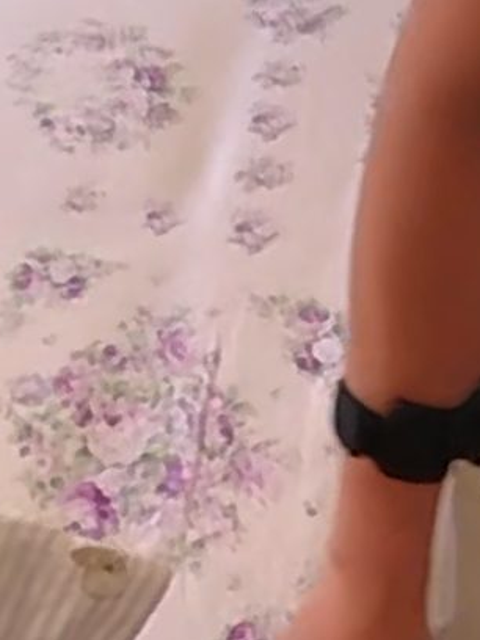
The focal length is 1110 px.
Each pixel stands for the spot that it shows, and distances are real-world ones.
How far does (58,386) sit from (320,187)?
0.858 ft

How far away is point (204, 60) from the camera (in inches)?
38.29

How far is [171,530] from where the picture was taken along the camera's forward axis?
25.99 inches

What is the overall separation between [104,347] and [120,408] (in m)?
0.05

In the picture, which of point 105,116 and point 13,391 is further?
point 105,116

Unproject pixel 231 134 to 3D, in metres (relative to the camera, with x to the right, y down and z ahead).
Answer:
(-0.007, -0.154, 0.908)

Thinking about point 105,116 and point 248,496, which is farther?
point 105,116

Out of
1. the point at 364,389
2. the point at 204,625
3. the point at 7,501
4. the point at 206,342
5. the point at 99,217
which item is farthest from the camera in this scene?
the point at 99,217

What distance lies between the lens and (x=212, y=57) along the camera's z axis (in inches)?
38.51

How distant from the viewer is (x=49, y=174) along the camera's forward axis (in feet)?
2.88

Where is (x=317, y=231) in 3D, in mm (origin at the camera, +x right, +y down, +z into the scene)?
(59, -67, 829)

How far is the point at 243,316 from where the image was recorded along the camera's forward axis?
778 millimetres

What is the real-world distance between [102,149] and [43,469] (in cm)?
30.5

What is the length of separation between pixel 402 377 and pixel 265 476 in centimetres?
26.2

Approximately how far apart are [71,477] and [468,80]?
1.342 ft

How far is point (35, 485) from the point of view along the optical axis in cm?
68.7

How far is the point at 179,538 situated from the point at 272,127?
15.37 inches

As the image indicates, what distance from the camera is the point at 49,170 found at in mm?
883

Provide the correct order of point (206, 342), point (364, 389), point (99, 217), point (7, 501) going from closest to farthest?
point (364, 389) → point (7, 501) → point (206, 342) → point (99, 217)

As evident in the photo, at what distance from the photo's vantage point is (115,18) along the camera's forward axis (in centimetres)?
100.7

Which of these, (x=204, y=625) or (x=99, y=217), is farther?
(x=99, y=217)

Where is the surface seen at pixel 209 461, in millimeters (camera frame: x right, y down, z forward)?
(-19, 88, 694)

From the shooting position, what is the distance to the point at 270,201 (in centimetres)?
85.2
